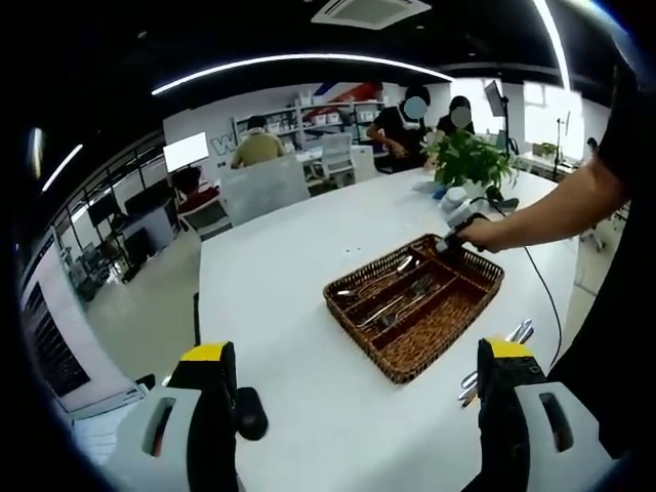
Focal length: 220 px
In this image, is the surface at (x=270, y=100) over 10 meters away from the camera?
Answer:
no
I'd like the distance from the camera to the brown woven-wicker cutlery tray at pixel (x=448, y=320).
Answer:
~0.386 meters
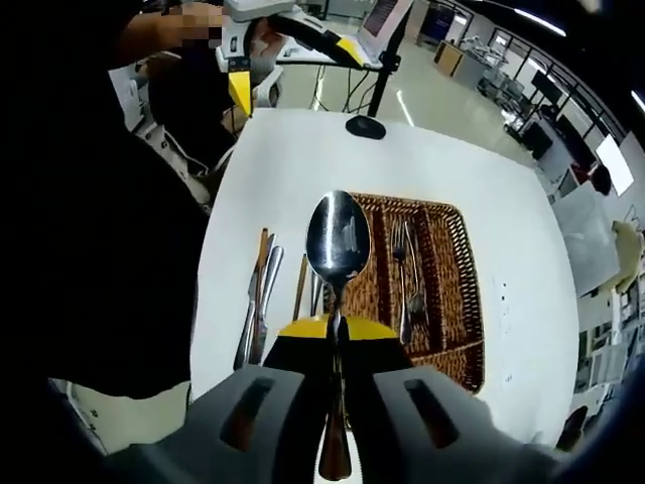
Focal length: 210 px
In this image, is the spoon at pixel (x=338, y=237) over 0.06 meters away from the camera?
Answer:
yes
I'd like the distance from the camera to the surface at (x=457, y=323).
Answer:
~0.297 meters
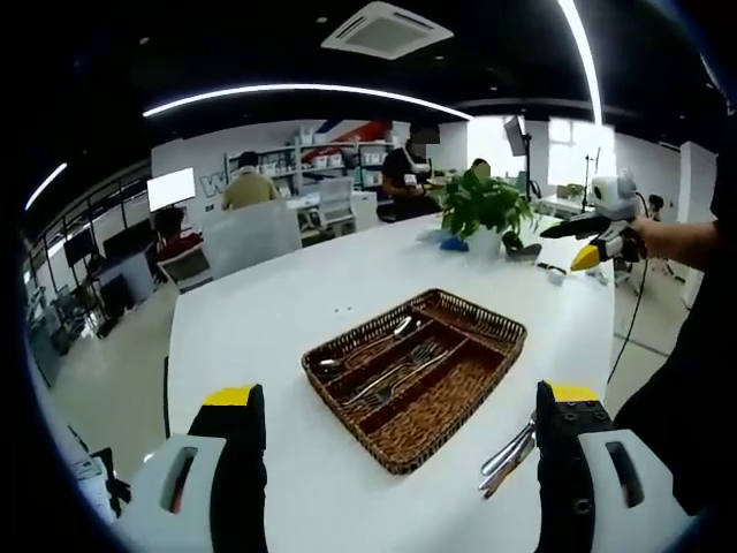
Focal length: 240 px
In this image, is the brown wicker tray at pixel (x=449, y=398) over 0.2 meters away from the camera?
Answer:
yes
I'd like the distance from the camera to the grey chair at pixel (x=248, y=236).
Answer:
~0.944 meters
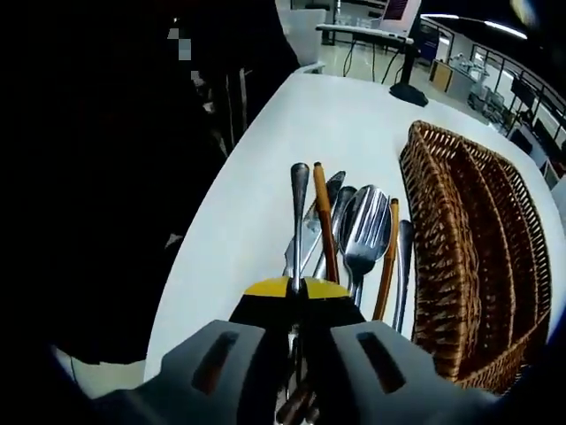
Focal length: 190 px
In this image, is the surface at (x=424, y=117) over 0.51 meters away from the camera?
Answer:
no
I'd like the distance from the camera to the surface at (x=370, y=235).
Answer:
~0.136 meters
